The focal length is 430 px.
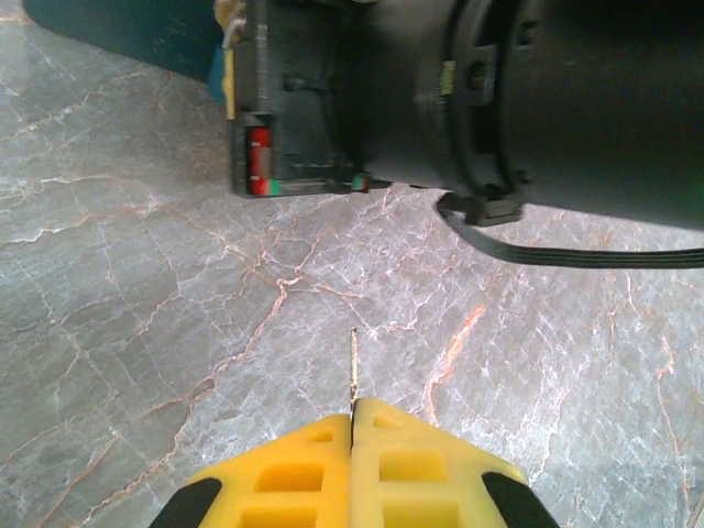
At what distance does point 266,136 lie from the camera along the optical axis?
0.410 ft

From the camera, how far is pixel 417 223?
10.70 inches

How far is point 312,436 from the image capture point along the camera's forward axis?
3.10 inches

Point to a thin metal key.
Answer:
(353, 369)

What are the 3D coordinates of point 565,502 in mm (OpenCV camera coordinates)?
(125, 135, 244)

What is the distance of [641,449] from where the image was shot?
0.991 feet

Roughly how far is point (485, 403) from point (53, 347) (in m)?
0.208

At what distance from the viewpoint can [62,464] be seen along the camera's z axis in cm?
13.6

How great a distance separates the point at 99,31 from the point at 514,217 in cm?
20.4

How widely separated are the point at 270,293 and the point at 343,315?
3.9cm

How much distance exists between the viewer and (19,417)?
13.5 cm

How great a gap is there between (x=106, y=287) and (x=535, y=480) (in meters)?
0.237

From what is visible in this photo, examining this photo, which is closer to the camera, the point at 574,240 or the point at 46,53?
the point at 46,53

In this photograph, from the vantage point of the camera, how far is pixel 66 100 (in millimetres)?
185

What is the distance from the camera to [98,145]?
0.184 meters

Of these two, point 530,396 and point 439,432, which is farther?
point 530,396

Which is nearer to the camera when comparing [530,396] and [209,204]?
[209,204]

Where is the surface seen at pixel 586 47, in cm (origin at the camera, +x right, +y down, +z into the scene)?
(4.3, -3.9, 7.6)
